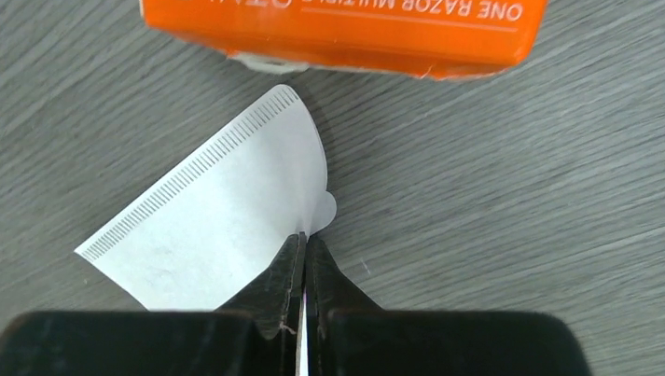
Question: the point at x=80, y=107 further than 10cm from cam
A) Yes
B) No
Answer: A

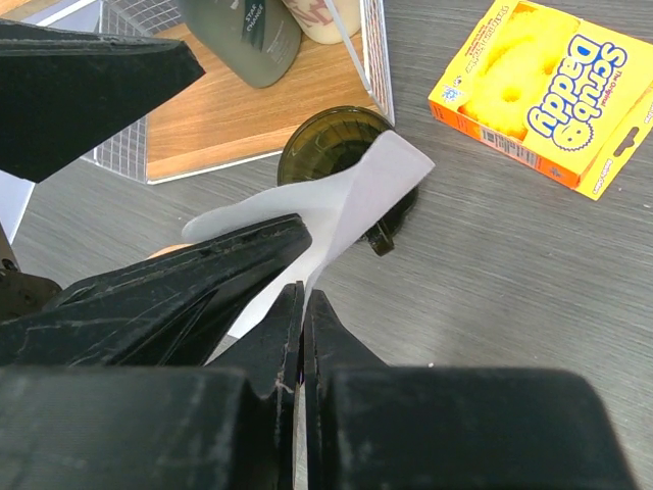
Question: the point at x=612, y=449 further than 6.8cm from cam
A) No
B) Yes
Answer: A

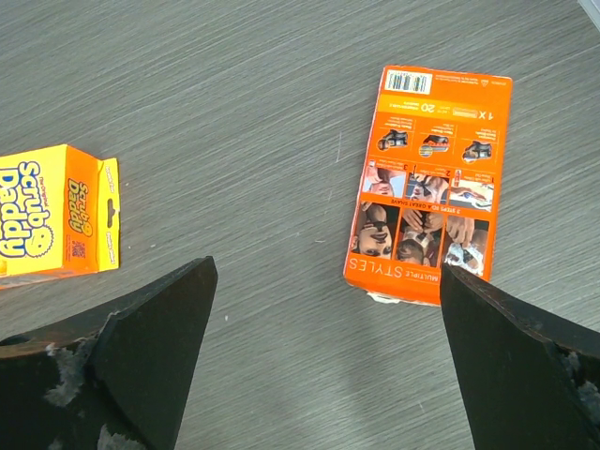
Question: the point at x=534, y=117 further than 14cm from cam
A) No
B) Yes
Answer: B

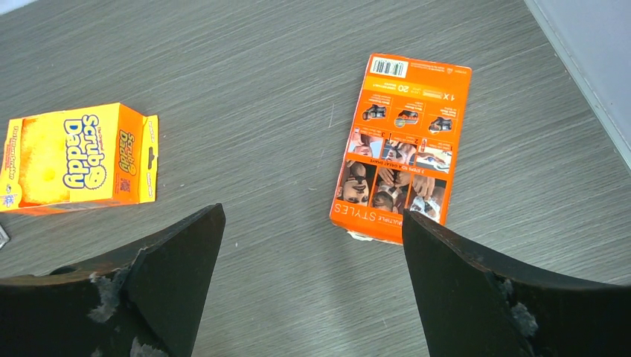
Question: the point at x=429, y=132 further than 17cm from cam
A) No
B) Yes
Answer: B

